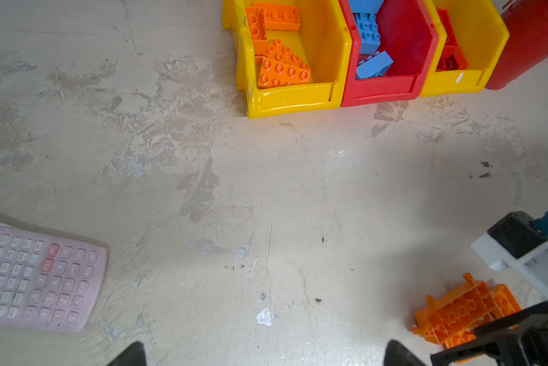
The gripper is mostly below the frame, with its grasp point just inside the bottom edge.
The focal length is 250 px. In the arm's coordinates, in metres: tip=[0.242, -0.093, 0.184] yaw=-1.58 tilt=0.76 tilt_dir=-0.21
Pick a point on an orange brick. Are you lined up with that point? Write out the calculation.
Orange brick: pixel (281, 17)
Going straight down, the gripper lands at: (231, 309)
Gap right in the picture: about 0.059 m
Gap up in the picture: about 0.358 m
Picture right, in the arm's axes = (cos(yaw), sin(yaw)) = (cos(-1.58), sin(-1.58)) = (-0.009, -1.000)
Picture up, in the arm's axes = (-sin(yaw), cos(yaw)) = (1.000, -0.009)
Move = gap right * picture right + gap up * picture up = 0.059 * (-0.009, -1.000) + 0.358 * (1.000, -0.009) = (0.357, -0.062) m
Goal = tip + move = (0.242, -0.093) + (0.357, -0.062) = (0.599, -0.155) m
Length of the move = sqrt(0.357^2 + (-0.062)^2) = 0.362 m
Lined up (within 0.02 m)? 0.362 >= 0.02, so no
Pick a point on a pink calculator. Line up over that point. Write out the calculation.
Pink calculator: pixel (7, 276)
Going straight down, the gripper lands at: (231, 309)
Gap right in the picture: about -0.198 m
Gap up in the picture: about 0.031 m
Picture right, in the arm's axes = (cos(yaw), sin(yaw)) = (cos(-1.58), sin(-1.58)) = (-0.009, -1.000)
Picture up, in the arm's axes = (-sin(yaw), cos(yaw)) = (1.000, -0.009)
Move = gap right * picture right + gap up * picture up = -0.198 * (-0.009, -1.000) + 0.031 * (1.000, -0.009) = (0.033, 0.198) m
Goal = tip + move = (0.242, -0.093) + (0.033, 0.198) = (0.275, 0.105) m
Length of the move = sqrt(0.033^2 + 0.198^2) = 0.201 m
Lined up before the move (within 0.02 m)? 0.201 >= 0.02, so no
